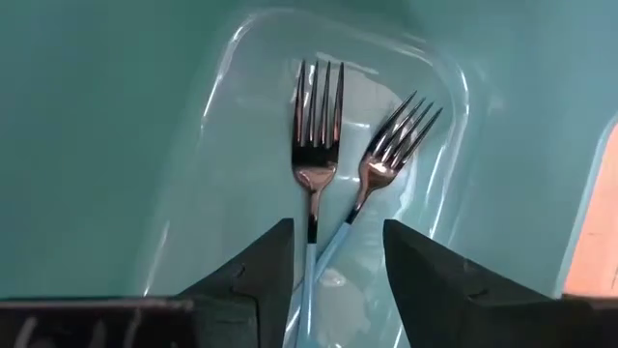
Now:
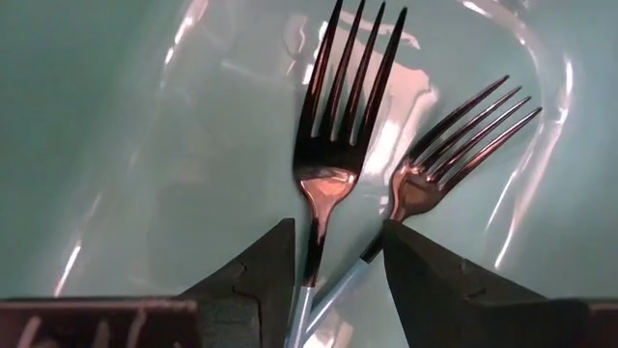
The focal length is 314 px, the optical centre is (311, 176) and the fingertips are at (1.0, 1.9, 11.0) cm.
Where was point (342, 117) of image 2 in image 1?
[318, 132]
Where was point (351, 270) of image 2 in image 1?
[340, 231]
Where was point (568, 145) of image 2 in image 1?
[474, 130]
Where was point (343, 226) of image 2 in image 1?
[330, 202]
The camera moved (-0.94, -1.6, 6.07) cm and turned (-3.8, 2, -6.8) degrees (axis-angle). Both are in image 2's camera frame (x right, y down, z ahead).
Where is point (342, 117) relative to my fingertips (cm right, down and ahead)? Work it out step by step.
Same point in image 1: (318, 132)
Lens distortion: small
Corrected for the turn = (318, 132) rotated by (3.8, -2, 6.8) degrees = (314, 111)
Disparity in x = 314 - 342 = -28 px
Pixels from centre = 314 - 311 = 3 px
Depth = (focal length × move right - pixels from centre × move ahead) / disparity = (314 × (-0.94) - 3 × 6.07) / (-28) = (-295.16 - 18.21) / (-28) = -313.37 / (-28) = 11.2 cm
Right of the camera = (x - centre x) × depth / focal length = (342 - 311) × 11.2 / 314 = 1.1 cm
Down from the camera = (y - centre y) × depth / focal length = (117 - 176) × 11.2 / 314 = -2.1 cm
From the fingertips = (right, down, depth) - fingertips = (1.1, -2.1, 11.2) - (1.0, 1.9, 11.0) = (0.1, -4.0, 0.2) cm
Would closing now pinch that exact spot? no
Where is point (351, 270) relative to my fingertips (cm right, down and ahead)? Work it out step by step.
Same point in image 1: (340, 231)
Lens distortion: small
Corrected for the turn = (340, 231) rotated by (3.8, -2, 6.8) degrees = (323, 212)
Disparity in y = 212 - 270 = -58 px
Pixels from centre = 212 - 176 = 36 px
Depth = (focal length × move down - pixels from centre × move ahead) / disparity = (314 × (-1.6) - 36 × 6.07) / (-58) = (-502.4 - 218.52) / (-58) = -720.92 / (-58) = 12.4 cm
Right of the camera = (x - centre x) × depth / focal length = (351 - 311) × 12.4 / 314 = 1.6 cm
Down from the camera = (y - centre y) × depth / focal length = (270 - 176) × 12.4 / 314 = 3.7 cm
From the fingertips = (right, down, depth) - fingertips = (1.6, 3.7, 12.4) - (1.0, 1.9, 11.0) = (0.6, 1.8, 1.4) cm
Would closing now pinch that exact spot? no
